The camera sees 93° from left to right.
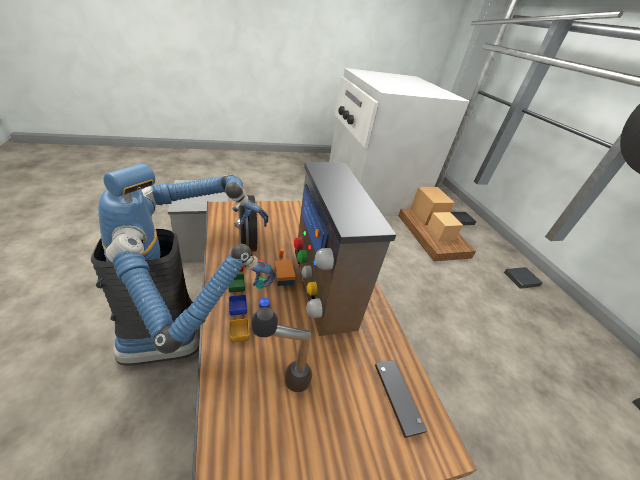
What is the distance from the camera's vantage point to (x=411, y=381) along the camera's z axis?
1442 millimetres

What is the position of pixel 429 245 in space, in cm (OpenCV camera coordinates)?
(130.2, 6.5, 363.7)

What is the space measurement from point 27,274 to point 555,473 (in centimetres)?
429.2

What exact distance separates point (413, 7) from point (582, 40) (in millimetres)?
2437

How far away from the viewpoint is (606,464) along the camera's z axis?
6.824 ft

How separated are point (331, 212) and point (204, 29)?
4412 mm

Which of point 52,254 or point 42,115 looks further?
point 42,115

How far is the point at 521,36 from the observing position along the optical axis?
399.2 centimetres

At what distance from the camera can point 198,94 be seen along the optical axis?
4730 millimetres

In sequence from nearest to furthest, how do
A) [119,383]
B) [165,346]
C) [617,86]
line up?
[165,346] → [119,383] → [617,86]

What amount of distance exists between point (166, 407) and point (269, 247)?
1.226 m

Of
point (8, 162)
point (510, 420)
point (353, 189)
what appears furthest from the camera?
point (8, 162)

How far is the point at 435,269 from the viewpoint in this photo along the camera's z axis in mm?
3470

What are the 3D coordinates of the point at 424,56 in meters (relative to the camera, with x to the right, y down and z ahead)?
(1.780, -3.125, 5.209)

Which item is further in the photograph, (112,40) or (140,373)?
(112,40)

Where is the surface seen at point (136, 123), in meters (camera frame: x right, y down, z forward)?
(-2.861, -1.816, 4.768)

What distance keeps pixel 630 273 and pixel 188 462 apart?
4.130m

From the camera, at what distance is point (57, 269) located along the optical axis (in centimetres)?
273.0

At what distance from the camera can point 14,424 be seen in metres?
1.798

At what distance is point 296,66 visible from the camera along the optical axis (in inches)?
189.89

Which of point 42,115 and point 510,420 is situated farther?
point 42,115

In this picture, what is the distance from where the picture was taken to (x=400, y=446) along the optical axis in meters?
1.218

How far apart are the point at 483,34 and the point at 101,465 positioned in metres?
5.665
